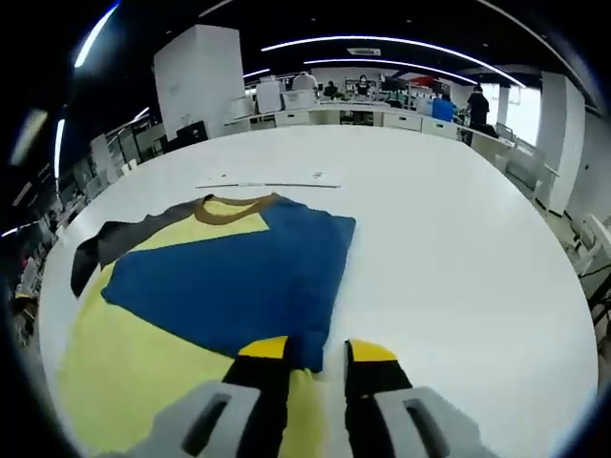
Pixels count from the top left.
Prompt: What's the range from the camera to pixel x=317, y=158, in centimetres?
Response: Roughly 38.9 centimetres

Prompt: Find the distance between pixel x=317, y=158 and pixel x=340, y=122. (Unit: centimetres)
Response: Roughly 420.3 centimetres

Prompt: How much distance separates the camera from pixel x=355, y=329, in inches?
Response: Roughly 5.0 inches

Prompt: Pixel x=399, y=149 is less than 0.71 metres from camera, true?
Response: Yes

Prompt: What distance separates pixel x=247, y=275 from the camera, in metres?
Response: Roughly 0.166 metres

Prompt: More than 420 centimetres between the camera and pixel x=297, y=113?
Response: No

